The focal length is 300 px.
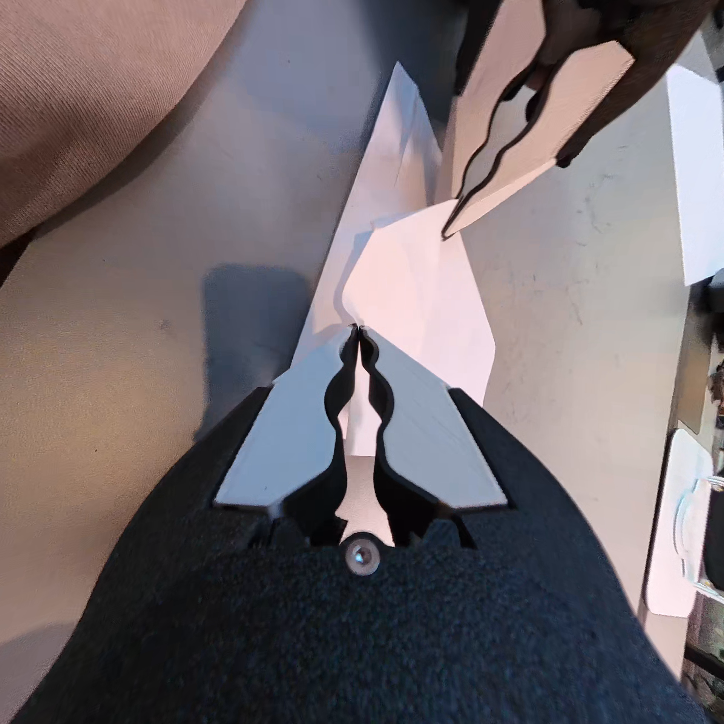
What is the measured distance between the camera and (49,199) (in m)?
0.11

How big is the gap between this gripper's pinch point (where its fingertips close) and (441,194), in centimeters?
10.1

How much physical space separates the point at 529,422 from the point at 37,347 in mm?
295

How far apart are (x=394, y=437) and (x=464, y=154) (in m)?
0.16

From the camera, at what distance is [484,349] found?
0.22m

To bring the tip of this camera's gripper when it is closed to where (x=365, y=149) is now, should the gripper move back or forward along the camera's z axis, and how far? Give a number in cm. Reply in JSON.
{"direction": "forward", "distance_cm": 2.1}

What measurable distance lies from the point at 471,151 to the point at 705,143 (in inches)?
22.35

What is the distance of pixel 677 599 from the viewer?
391mm

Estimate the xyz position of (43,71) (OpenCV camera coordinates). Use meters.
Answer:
(-0.089, -0.081, 0.085)

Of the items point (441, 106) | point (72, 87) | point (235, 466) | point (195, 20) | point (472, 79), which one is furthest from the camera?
point (441, 106)

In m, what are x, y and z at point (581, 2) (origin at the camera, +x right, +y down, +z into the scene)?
(0.099, -0.163, 0.138)

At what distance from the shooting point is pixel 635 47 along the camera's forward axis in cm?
12.9

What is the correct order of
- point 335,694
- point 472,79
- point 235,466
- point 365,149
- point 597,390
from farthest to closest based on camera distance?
point 597,390
point 365,149
point 472,79
point 235,466
point 335,694

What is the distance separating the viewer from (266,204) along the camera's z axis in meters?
0.15

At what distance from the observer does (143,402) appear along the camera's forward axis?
12.4 cm

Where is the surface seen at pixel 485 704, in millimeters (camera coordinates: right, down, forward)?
(15, 43, 38)

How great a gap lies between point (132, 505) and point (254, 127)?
0.18 metres

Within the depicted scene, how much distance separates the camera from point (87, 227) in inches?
4.55

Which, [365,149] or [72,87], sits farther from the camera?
[365,149]

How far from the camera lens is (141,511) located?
0.06 metres

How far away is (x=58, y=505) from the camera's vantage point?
11.2cm

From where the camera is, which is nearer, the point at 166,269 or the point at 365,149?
the point at 166,269

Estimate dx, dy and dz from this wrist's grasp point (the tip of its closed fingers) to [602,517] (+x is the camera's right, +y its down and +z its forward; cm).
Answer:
(24.2, 17.1, 15.3)

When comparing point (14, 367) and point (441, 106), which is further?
point (441, 106)

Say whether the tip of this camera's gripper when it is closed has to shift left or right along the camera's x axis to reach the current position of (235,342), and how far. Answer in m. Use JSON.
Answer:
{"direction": "left", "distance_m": 0.059}

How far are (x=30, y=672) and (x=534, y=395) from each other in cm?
30.9

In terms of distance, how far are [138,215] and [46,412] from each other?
0.270 ft
